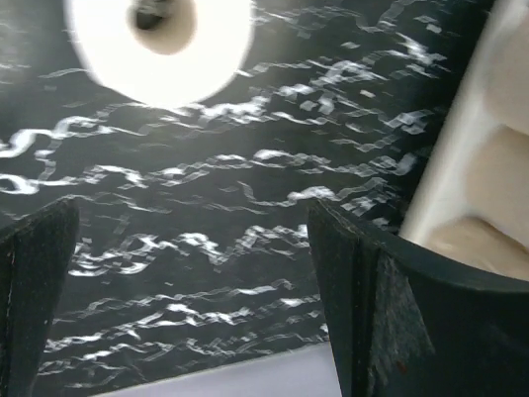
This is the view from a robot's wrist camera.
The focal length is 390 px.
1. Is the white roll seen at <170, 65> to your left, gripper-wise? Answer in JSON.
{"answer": true}
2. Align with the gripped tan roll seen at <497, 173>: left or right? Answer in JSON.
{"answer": "right"}
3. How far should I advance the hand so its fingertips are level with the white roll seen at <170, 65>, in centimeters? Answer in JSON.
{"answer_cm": 11.4}
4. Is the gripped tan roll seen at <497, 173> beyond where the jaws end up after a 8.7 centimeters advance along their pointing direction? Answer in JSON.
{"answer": true}
